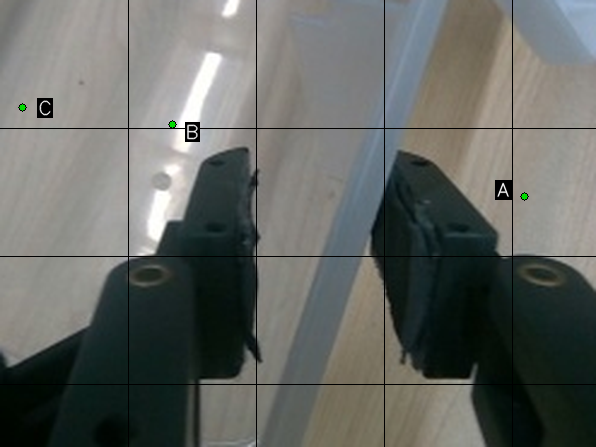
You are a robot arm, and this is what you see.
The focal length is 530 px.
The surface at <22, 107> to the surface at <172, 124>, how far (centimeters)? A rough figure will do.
6 centimetres
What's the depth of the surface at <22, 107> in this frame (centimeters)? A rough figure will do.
19 centimetres
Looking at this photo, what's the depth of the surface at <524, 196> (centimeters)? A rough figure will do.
17 centimetres
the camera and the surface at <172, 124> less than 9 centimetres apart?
no
